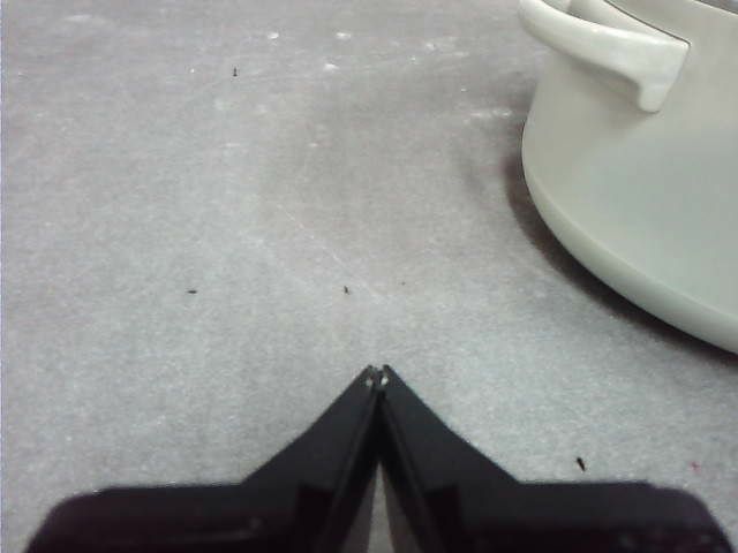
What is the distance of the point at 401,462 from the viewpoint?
9.0 centimetres

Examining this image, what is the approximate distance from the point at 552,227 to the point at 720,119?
91 mm

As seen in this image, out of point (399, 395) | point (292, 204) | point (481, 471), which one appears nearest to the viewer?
point (481, 471)

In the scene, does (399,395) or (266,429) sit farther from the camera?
(266,429)

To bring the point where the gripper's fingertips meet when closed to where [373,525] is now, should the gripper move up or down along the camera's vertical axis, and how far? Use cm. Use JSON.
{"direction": "down", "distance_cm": 5.5}

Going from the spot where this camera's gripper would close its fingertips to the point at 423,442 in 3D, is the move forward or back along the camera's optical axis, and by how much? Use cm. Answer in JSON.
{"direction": "back", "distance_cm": 4.2}

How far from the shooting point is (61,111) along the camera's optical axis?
1.187 feet

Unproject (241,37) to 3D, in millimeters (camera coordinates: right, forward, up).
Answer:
(-122, 471, 215)

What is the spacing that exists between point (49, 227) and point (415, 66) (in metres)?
0.305

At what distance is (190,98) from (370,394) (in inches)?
13.40

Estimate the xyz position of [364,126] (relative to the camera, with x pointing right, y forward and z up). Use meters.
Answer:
(-0.009, 0.366, 0.106)

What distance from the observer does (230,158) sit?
1.078ft

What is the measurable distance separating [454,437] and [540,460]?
0.386ft

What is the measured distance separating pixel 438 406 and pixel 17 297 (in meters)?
0.195

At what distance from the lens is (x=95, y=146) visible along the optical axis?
33.1 centimetres

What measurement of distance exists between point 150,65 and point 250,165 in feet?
0.567

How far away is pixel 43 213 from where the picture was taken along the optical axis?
282mm

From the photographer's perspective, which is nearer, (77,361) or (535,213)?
(77,361)

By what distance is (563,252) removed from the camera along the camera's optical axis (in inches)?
10.93

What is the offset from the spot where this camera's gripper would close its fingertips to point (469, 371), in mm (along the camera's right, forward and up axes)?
(39, 88, -13)

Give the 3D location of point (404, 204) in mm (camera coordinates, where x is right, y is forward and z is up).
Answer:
(15, 303, 42)

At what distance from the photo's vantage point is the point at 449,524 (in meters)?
0.061

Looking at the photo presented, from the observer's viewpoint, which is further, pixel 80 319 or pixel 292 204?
pixel 292 204

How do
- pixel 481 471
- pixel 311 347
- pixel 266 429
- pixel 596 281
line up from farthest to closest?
pixel 596 281, pixel 311 347, pixel 266 429, pixel 481 471

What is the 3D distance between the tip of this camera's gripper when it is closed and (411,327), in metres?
0.105

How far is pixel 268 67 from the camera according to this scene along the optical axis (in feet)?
1.406

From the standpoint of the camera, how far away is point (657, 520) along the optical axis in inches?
2.06
